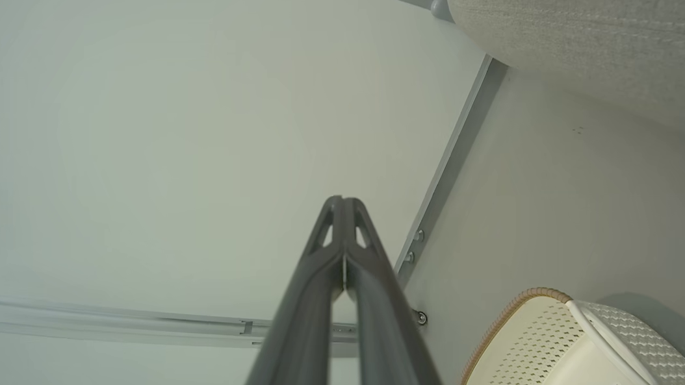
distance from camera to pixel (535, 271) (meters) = 0.577
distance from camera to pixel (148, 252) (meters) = 0.795
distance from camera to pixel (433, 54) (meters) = 0.643
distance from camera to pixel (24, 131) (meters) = 0.599
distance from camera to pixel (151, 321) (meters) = 0.803
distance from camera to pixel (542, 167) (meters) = 0.597
